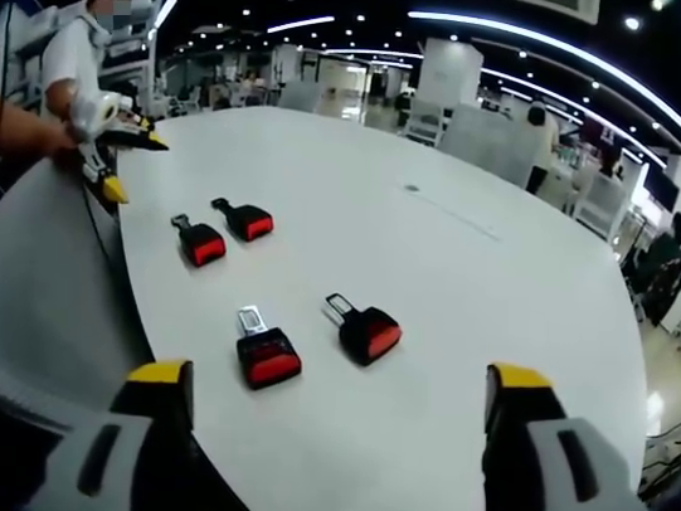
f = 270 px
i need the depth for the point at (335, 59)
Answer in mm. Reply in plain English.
The point at (335, 59) appears at a camera distance of 4986 millimeters.
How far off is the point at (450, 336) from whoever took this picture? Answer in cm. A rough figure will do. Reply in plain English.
Looking through the camera, the point at (450, 336) is about 28 centimeters away.
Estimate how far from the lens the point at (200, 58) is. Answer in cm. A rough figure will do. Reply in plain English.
Relative to the camera, the point at (200, 58) sits at a depth of 418 centimeters.
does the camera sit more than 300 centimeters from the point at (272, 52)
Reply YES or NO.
YES
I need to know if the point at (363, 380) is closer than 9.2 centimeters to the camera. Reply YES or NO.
NO
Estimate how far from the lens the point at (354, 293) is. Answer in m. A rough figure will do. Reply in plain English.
The depth of the point at (354, 293) is 0.32 meters.
